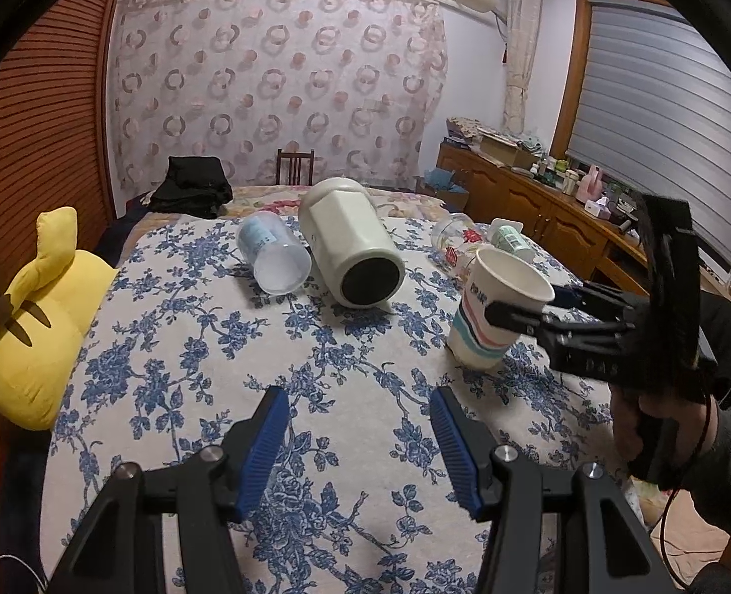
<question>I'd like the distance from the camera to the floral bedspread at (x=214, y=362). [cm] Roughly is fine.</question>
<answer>Roughly 21 cm.</answer>
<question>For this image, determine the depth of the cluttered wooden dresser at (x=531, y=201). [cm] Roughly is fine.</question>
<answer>Roughly 146 cm.</answer>
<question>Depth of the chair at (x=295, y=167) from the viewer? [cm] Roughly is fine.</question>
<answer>Roughly 195 cm.</answer>
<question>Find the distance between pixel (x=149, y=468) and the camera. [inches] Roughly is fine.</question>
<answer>Roughly 5 in.</answer>
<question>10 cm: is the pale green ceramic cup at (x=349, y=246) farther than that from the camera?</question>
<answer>Yes.</answer>
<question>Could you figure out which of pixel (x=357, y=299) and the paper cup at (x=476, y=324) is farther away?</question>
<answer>Pixel (x=357, y=299).</answer>
